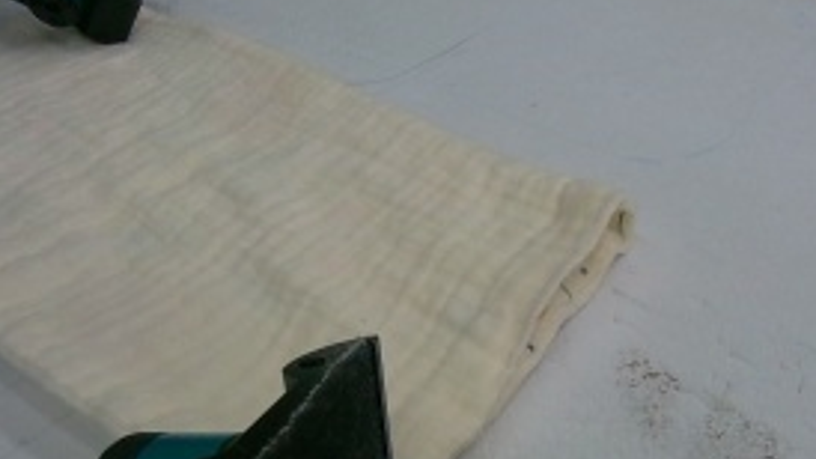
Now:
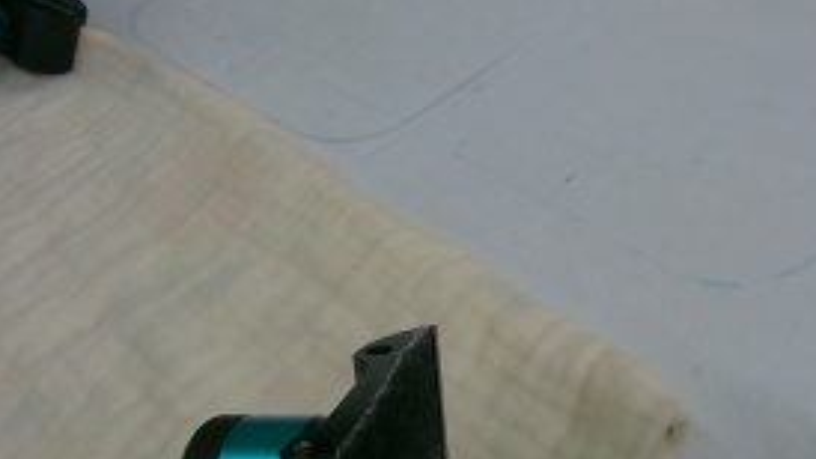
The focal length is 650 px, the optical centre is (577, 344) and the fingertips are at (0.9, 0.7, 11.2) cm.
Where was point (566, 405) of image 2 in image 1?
[549, 208]
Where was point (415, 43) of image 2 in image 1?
[406, 24]
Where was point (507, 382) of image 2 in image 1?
[507, 200]
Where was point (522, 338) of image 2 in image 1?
[515, 174]
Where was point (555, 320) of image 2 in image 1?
[537, 163]
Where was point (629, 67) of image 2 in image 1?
[572, 39]
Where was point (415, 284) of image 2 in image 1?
[434, 149]
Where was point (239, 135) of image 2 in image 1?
[284, 68]
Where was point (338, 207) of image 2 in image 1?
[369, 108]
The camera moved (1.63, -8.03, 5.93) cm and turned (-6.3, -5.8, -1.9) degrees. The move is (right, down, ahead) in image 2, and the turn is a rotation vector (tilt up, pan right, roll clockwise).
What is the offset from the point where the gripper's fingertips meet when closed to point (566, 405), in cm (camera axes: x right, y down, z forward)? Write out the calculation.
Match in image 1: (549, 208)
Lens distortion: small
Without the rotation = (549, 208) rotated by (6.3, 5.8, 1.9) degrees = (621, 131)
Shift in y = 131 − 405 = -274 px
Pixels from centre = 131 − 344 = -213 px
Depth = (focal length × move down − pixels from centre × move ahead) / shift = (650 × (-8.03) − (-213) × 5.93) / (-274) = (-5219.5 − (-1263.09)) / (-274) = -3956.41 / (-274) = 14.4 cm
Right of the camera = (x − centre x) × depth / focal length = (566 − 577) × 14.4 / 650 = -0.2 cm
Down from the camera = (y − centre y) × depth / focal length = (405 − 344) × 14.4 / 650 = 1.4 cm
Offset = (right, down, depth) − fingertips = (-0.2, 1.4, 14.4) − (0.9, 0.7, 11.2) = (-1.1, 0.7, 3.2) cm
Between the fingers? no
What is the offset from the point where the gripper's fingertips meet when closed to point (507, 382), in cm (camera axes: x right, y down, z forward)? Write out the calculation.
Match in image 1: (507, 200)
Lens distortion: small
Without the rotation = (507, 200) rotated by (6.3, 5.8, 1.9) degrees = (578, 123)
Shift in y = 123 − 382 = -259 px
Pixels from centre = 123 − 344 = -221 px
Depth = (focal length × move down − pixels from centre × move ahead) / shift = (650 × (-8.03) − (-221) × 5.93) / (-259) = (-5219.5 − (-1310.53)) / (-259) = -3908.97 / (-259) = 15.1 cm
Right of the camera = (x − centre x) × depth / focal length = (507 − 577) × 15.1 / 650 = -1.6 cm
Down from the camera = (y − centre y) × depth / focal length = (382 − 344) × 15.1 / 650 = 0.9 cm
Offset = (right, down, depth) − fingertips = (-1.6, 0.9, 15.1) − (0.9, 0.7, 11.2) = (-2.5, 0.2, 3.9) cm
Between the fingers? no
